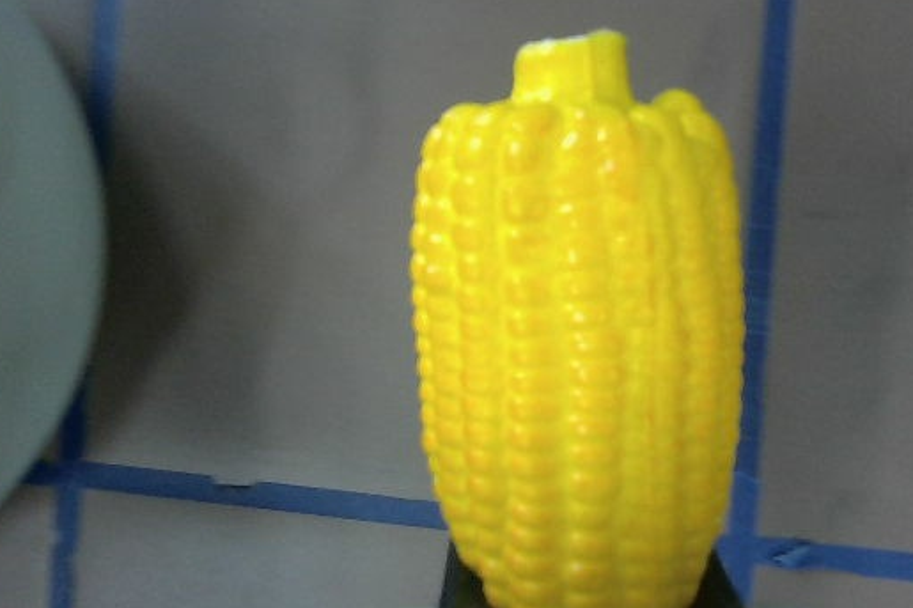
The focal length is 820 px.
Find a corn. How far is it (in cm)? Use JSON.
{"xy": [577, 259], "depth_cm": 10.3}
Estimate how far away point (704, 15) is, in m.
0.288
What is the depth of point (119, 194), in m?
0.300
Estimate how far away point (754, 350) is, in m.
0.289
